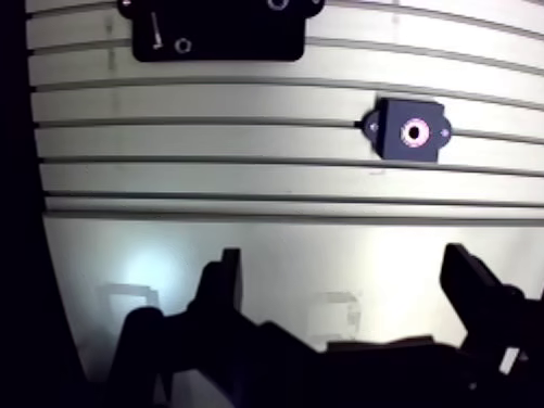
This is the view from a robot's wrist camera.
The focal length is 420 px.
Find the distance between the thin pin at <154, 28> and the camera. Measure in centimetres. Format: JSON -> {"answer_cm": 44.0}
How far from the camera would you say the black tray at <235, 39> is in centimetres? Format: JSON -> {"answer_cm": 45.0}
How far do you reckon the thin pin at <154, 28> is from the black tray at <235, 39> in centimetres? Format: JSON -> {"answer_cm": 9.5}
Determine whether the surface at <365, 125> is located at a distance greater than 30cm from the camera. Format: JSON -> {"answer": true}
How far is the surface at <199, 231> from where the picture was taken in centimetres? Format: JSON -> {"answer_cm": 54.0}
